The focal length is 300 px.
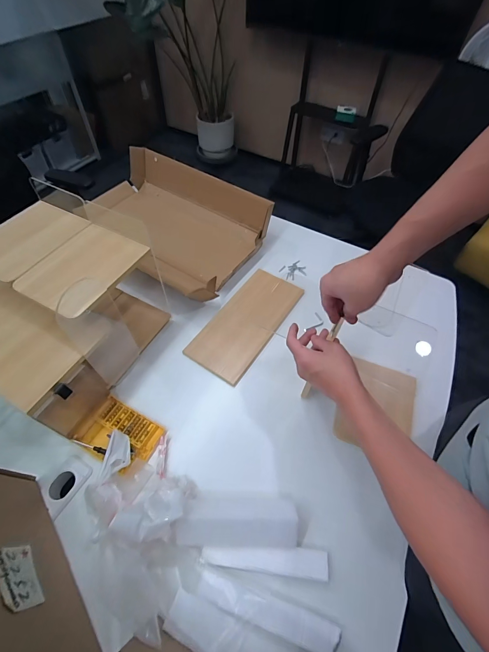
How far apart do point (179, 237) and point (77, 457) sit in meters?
0.72

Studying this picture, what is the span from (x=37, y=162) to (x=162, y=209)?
1.73 meters

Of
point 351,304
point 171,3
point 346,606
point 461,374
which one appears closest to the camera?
point 351,304

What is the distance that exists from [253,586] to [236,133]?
2.68m

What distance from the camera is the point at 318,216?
7.788 ft

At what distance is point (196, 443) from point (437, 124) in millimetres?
1784

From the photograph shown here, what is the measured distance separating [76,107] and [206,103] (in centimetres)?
93.0

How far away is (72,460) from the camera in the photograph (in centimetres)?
59.2

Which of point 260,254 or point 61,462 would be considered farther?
point 260,254

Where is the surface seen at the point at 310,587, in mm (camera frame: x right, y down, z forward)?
(109, 430, 497)

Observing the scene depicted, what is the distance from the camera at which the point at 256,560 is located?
0.51 meters

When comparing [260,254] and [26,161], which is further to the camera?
[26,161]

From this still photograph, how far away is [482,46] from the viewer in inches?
49.77

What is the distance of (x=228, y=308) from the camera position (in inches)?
31.99

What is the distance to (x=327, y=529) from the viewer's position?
1.826 feet

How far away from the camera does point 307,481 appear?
615 millimetres

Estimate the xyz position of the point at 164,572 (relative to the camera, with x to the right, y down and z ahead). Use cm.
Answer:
(-12.9, 39.8, 48.8)

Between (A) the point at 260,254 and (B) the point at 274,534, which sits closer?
(B) the point at 274,534

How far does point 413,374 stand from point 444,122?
140.7 cm

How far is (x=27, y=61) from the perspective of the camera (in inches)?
69.70

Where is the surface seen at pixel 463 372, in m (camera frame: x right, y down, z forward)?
(1.059, 0.224, 1.459)

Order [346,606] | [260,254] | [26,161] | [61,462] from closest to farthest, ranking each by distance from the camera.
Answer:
[346,606]
[61,462]
[260,254]
[26,161]

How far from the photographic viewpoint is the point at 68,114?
2.15 m
